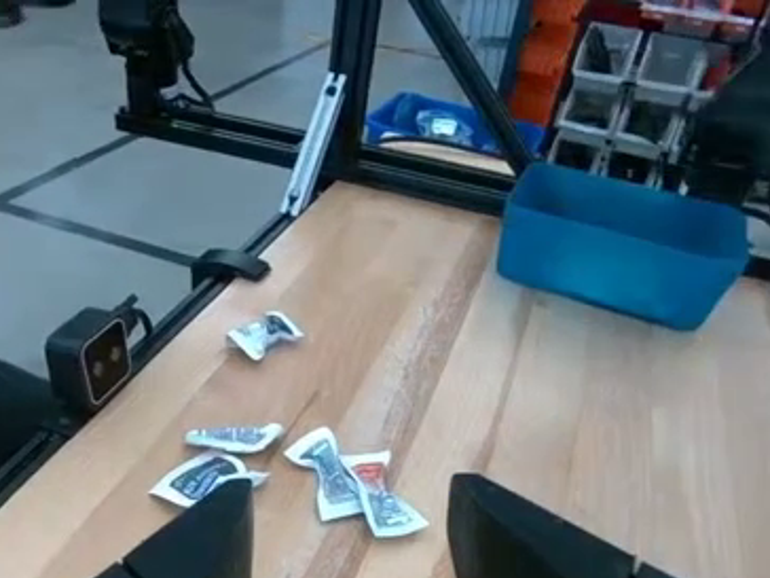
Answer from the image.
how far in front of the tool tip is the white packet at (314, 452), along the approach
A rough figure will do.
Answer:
Only counting the approach direction, the white packet at (314, 452) is forward of the fingertip plane by 10in.
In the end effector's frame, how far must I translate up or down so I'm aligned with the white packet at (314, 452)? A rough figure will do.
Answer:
In the tool frame, the vertical correction needed to align with the white packet at (314, 452) is 5in down.
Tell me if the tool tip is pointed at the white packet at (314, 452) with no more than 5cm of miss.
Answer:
no
